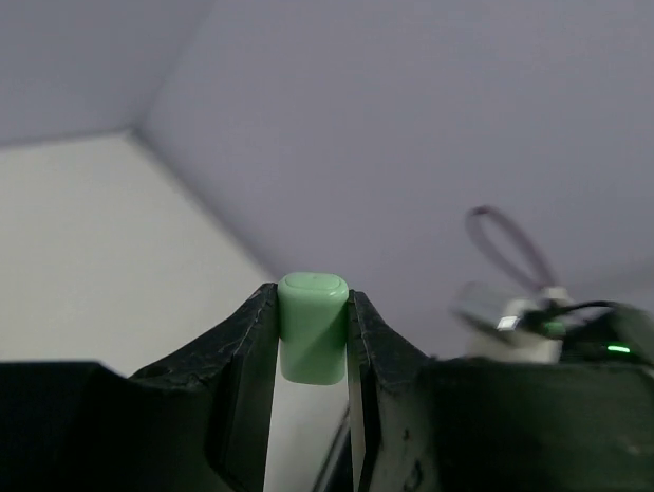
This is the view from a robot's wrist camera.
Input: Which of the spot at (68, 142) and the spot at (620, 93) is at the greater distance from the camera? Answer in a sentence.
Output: The spot at (68, 142) lies farther out.
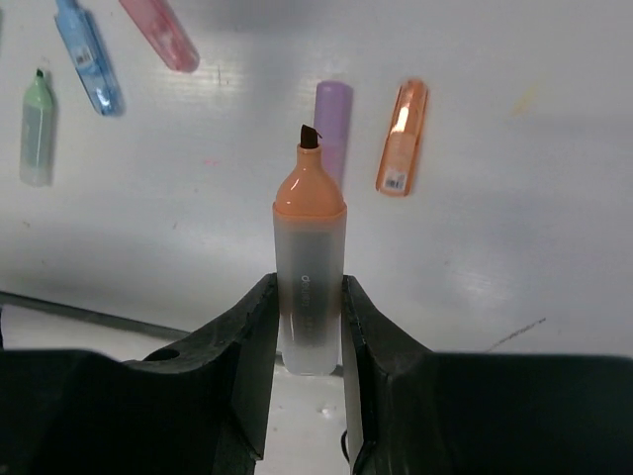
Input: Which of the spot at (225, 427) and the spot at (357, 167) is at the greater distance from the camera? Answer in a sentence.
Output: The spot at (357, 167) lies farther out.
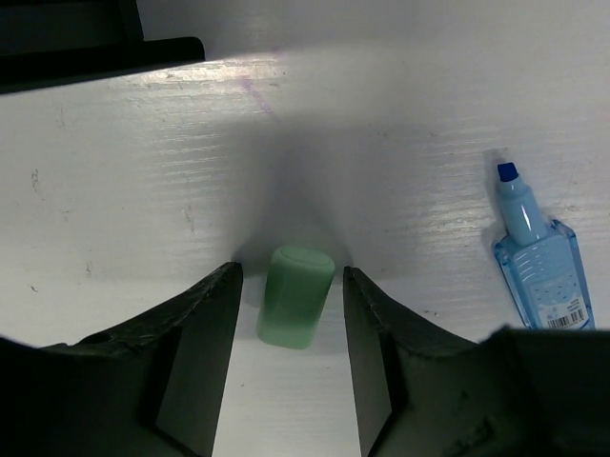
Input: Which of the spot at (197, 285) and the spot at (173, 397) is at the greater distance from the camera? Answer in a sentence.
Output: The spot at (197, 285) lies farther out.
